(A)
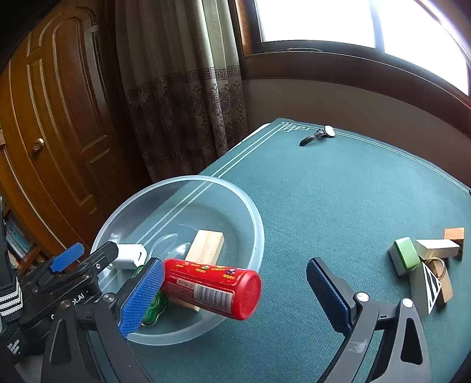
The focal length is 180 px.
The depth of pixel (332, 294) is 0.072 m.
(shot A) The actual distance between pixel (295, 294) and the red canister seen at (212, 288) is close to 0.091 m.
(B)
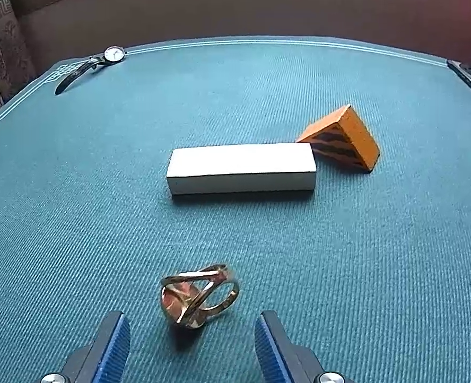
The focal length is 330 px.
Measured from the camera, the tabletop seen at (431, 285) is 0.143 m away.
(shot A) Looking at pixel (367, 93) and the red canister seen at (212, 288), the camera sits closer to the red canister seen at (212, 288).
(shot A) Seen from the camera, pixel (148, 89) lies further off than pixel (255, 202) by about 0.375 m.
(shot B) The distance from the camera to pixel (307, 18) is 0.566 m.
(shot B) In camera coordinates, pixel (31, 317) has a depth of 0.144 m.
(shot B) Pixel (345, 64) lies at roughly 0.351 m from the camera.
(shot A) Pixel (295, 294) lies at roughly 0.153 m from the camera.
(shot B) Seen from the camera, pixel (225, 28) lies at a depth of 0.611 m.
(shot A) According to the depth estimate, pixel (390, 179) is 0.239 m from the camera.
